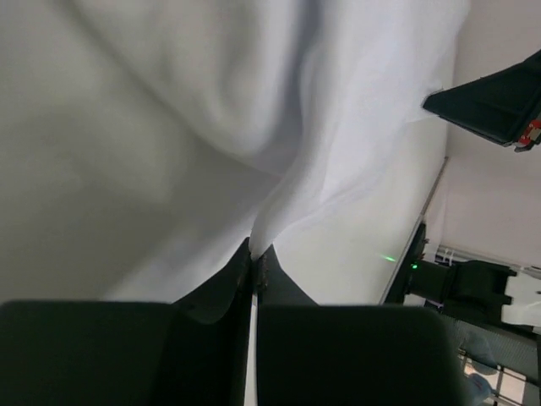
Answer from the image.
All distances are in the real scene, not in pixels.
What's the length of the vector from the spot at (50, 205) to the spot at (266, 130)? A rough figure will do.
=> approximately 10 cm
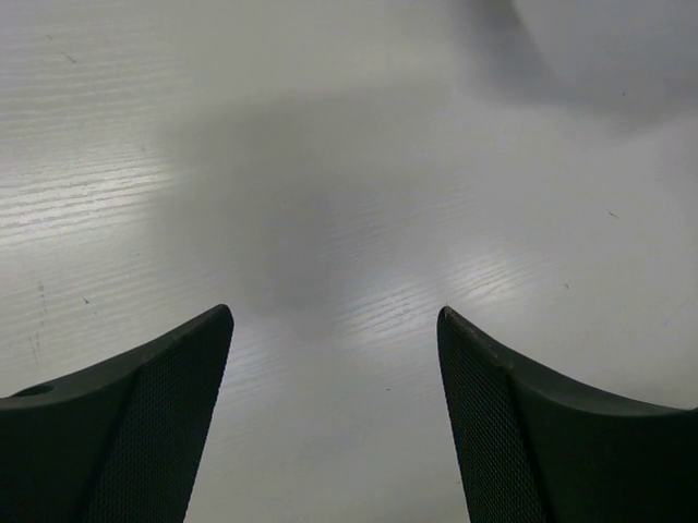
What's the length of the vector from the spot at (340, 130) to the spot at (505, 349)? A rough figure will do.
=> approximately 19 cm
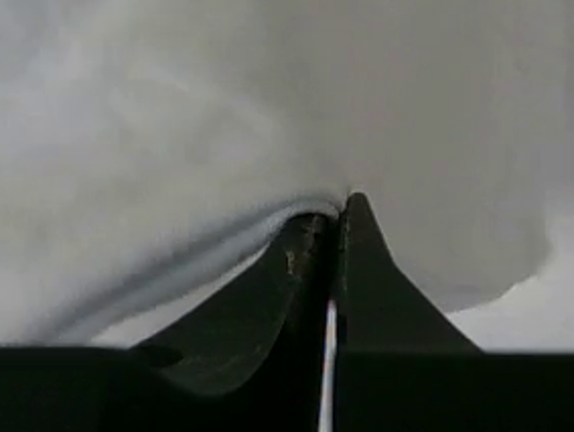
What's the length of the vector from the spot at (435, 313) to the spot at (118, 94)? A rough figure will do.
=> approximately 18 cm
